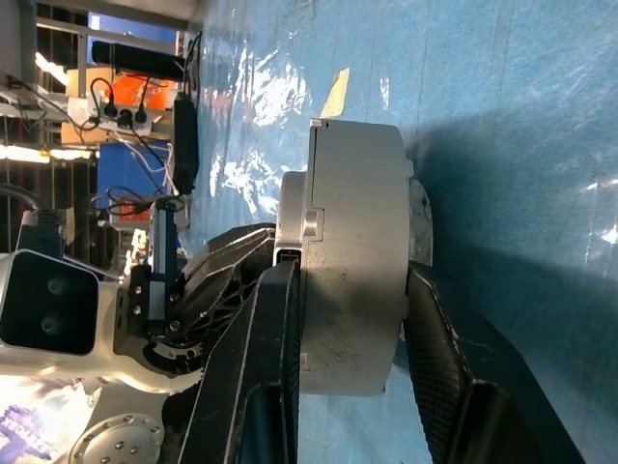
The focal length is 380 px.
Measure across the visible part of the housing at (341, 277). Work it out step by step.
Real size ≈ 7.4 cm
Edge pixels: (338, 394), (346, 121)
Size in pixels = √((346 − 338)² + (394 − 121)²) = 273 px
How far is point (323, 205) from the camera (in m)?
0.09
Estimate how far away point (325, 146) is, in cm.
10.2
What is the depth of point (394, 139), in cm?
10.4
